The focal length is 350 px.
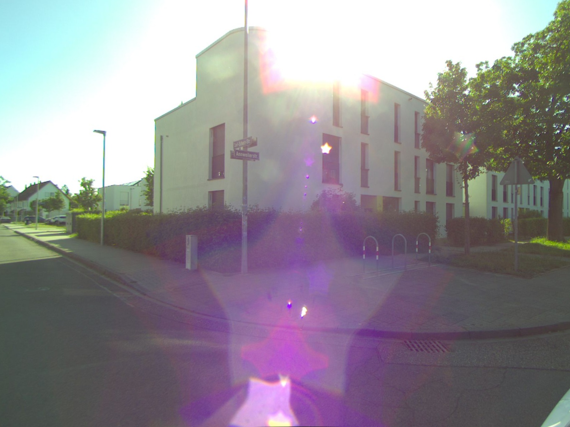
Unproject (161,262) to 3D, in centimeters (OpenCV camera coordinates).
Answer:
(-371, 141, 1086)

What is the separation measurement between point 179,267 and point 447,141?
9537mm

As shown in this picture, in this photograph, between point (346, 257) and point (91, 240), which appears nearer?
point (346, 257)

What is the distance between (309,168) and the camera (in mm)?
16311

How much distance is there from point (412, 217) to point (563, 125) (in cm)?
999

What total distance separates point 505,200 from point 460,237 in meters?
20.8

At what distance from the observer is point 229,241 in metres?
9.34

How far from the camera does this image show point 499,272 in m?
8.97

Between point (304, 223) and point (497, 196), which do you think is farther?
point (497, 196)

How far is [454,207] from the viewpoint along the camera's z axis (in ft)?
86.2

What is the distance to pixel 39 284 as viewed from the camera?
26.2 ft

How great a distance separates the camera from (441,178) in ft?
81.7

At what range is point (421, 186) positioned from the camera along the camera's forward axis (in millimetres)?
22886

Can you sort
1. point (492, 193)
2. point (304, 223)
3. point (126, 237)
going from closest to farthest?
1. point (304, 223)
2. point (126, 237)
3. point (492, 193)

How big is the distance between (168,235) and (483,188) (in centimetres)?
2864

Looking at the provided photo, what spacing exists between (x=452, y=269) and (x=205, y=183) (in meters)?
11.5

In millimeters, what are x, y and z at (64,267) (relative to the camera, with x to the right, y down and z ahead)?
(-6519, 1519, 10786)

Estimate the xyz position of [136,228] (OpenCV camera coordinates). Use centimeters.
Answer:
(-597, 57, 1453)

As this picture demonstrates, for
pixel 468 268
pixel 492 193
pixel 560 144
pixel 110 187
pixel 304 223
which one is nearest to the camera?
pixel 468 268

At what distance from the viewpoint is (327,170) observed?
1753 centimetres

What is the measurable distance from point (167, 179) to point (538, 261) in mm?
17643

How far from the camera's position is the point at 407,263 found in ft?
30.2

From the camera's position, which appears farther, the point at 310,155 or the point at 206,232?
the point at 310,155
